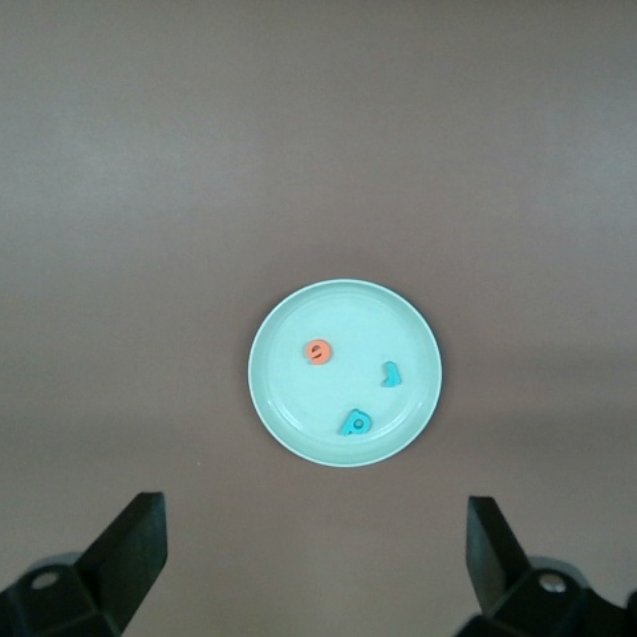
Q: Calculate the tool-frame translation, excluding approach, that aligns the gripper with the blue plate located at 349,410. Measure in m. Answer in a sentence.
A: The gripper should go 0.009m to the right and 0.082m down.
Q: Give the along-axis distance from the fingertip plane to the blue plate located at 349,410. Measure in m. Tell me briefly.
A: The blue plate located at 349,410: 0.381m.
